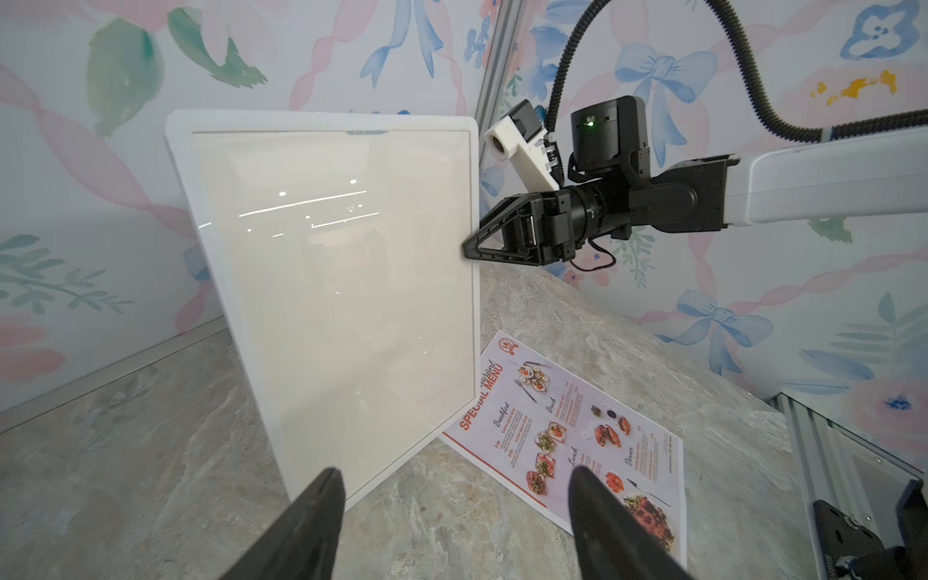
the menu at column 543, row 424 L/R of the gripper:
right
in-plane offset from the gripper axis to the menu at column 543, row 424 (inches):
right: 4, down: 10
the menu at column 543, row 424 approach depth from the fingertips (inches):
10
